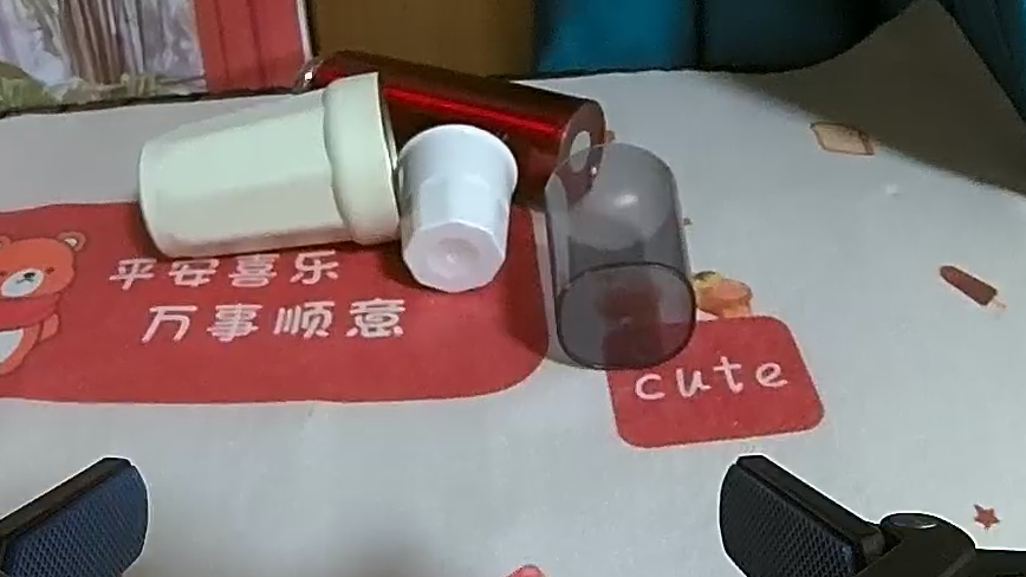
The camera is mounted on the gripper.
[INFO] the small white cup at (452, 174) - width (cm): 5
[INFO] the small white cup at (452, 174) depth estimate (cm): 43
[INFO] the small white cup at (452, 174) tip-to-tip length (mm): 85
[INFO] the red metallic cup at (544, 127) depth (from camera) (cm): 46
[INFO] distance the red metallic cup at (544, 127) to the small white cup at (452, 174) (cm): 6
